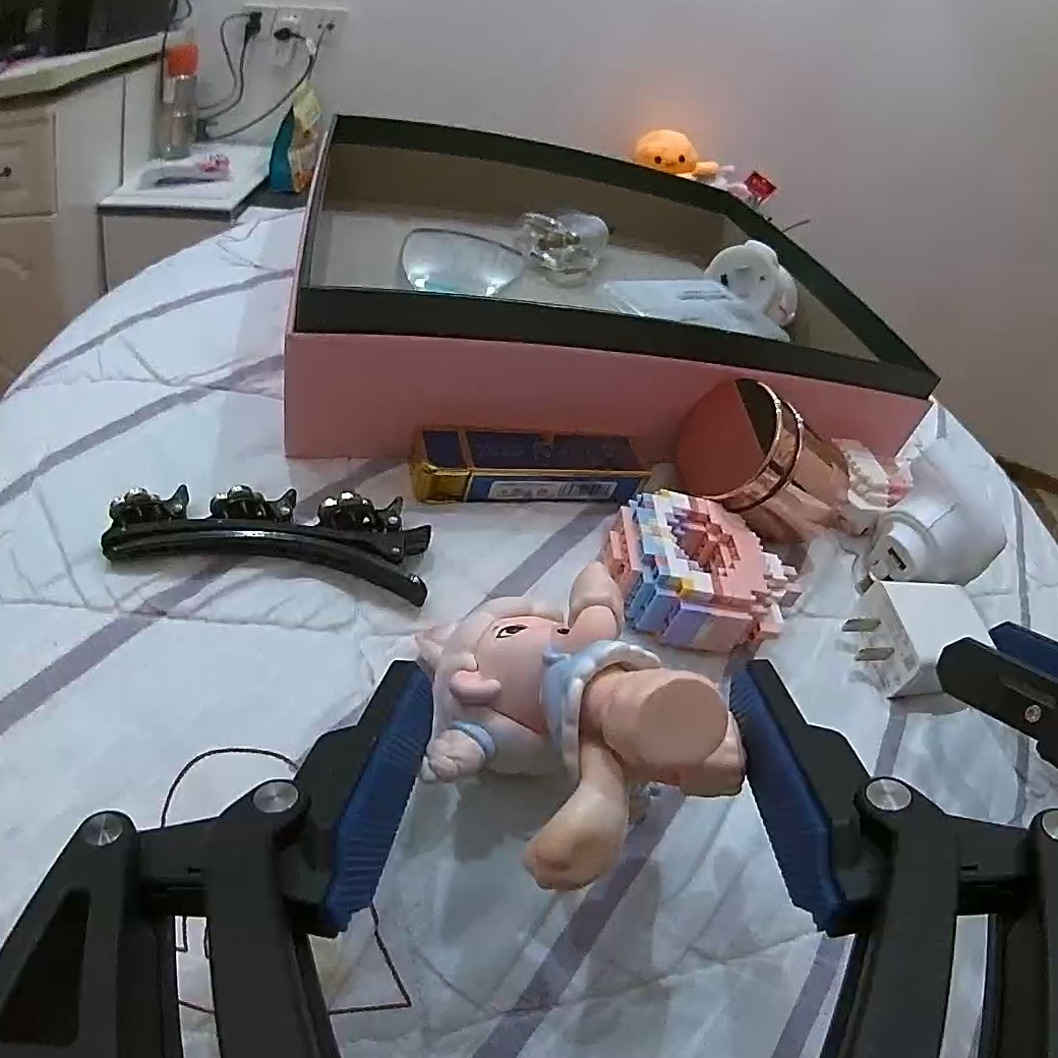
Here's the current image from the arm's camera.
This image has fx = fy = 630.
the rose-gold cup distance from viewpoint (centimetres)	21
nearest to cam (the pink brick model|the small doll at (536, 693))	small doll
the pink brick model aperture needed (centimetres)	6
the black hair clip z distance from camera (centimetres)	16
